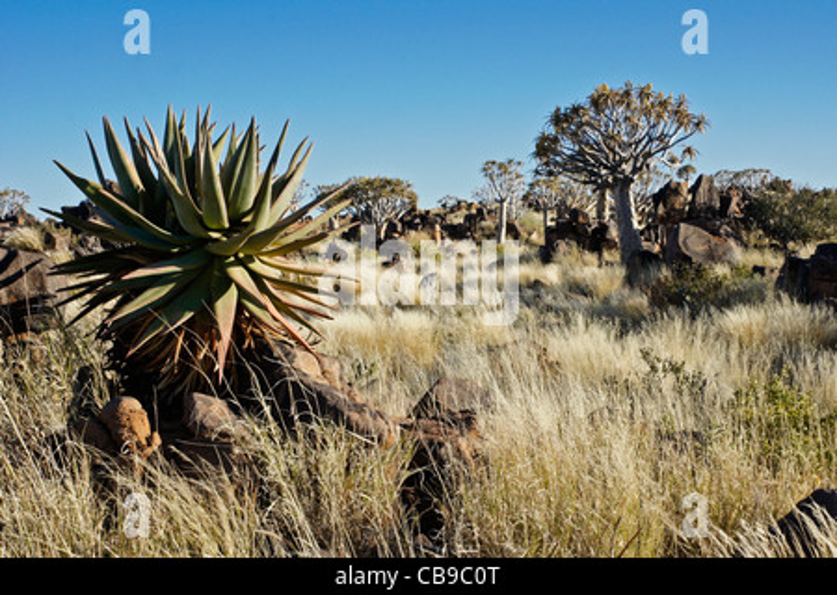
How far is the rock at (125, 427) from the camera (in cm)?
287.5
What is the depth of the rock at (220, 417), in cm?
295.9
